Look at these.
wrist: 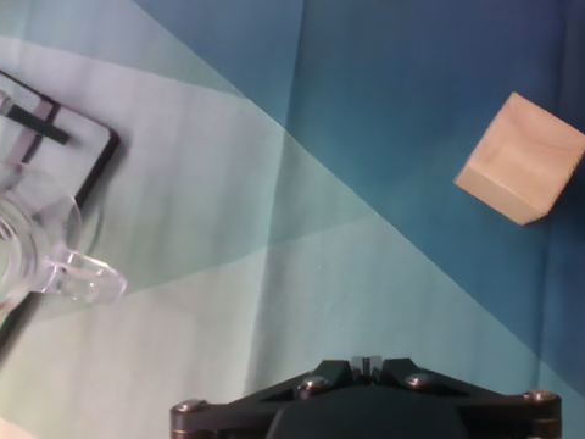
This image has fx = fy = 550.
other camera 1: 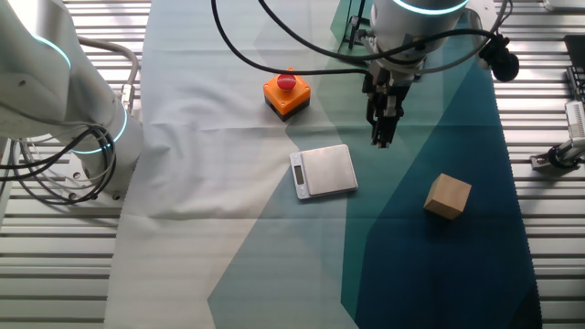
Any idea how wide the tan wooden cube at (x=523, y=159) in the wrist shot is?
approx. 6.2 cm

